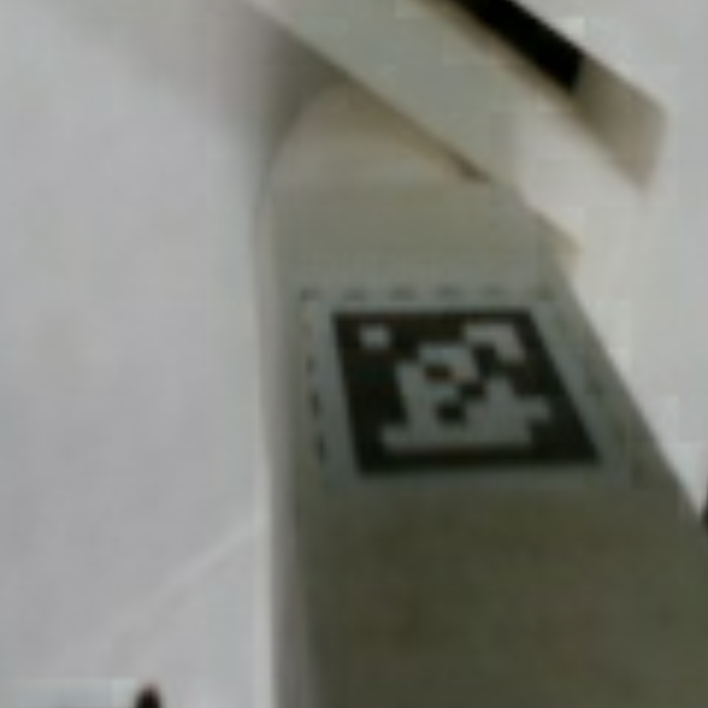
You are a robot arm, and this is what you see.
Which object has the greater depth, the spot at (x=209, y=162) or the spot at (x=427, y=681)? spot at (x=209, y=162)
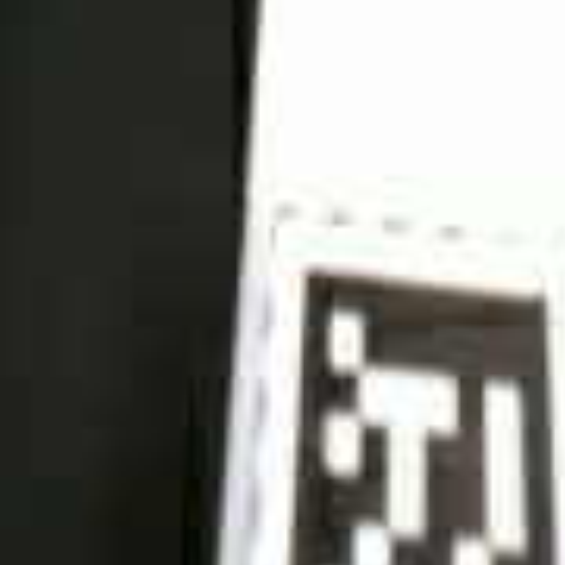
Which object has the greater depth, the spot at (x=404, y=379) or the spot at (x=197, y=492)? spot at (x=197, y=492)
